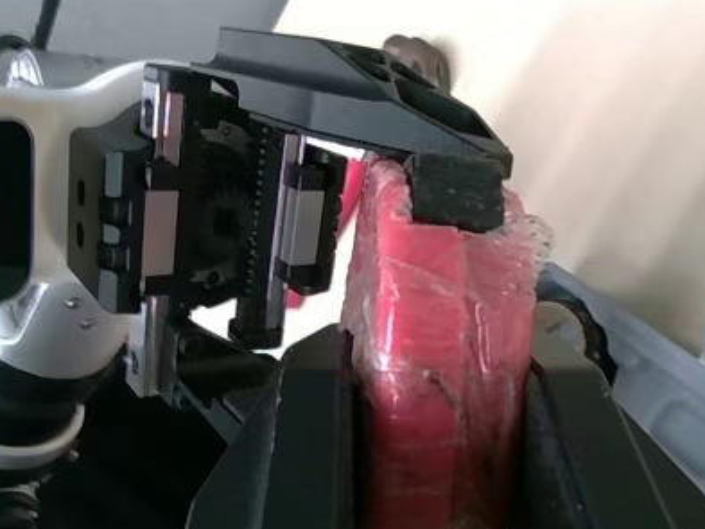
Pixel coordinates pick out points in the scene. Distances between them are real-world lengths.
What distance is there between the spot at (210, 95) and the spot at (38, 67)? Approximately 82 mm.
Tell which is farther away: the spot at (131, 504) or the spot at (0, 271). The spot at (131, 504).
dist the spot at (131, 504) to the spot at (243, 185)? Approximately 751 mm.
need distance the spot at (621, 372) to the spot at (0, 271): Approximately 173 mm.
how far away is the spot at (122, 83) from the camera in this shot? Approximately 176 mm.
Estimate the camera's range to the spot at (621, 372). Approximately 211 mm.
